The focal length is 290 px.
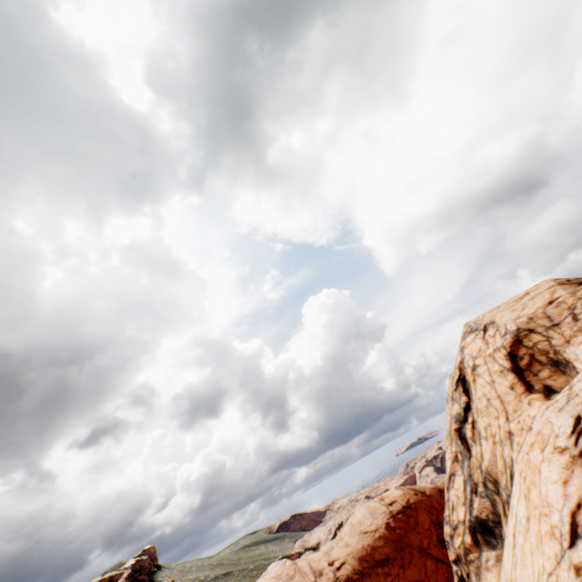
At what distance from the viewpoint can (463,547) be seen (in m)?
12.8

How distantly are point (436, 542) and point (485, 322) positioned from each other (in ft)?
46.3

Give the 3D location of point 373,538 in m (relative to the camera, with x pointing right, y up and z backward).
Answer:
(5.13, -15.43, -18.12)

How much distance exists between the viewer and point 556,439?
26.3 ft

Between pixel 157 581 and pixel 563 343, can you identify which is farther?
pixel 157 581

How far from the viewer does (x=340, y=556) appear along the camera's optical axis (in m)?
18.4

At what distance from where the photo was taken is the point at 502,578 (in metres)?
10.3

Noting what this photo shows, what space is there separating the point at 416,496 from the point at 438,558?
3.28 meters

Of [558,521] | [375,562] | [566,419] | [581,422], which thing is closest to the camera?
[558,521]

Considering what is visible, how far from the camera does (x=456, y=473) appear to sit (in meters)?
14.4

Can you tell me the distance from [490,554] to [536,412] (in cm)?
688

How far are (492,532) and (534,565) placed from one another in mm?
4930

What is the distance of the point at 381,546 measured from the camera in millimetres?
17594

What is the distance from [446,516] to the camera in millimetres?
14305

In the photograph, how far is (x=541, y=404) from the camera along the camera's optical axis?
959 centimetres

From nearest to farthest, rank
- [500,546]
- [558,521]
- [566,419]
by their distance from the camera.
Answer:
[558,521], [566,419], [500,546]

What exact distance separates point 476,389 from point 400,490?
12.2 metres

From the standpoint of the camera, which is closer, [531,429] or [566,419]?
[566,419]

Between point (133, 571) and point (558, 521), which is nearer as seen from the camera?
point (558, 521)

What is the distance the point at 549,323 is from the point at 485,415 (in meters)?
4.69

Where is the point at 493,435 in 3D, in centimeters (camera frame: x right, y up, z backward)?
(829, -591, -1192)

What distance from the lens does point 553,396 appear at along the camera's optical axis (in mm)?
9836

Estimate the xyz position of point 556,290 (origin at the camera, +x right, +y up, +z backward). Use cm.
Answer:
(1077, 2, -1183)
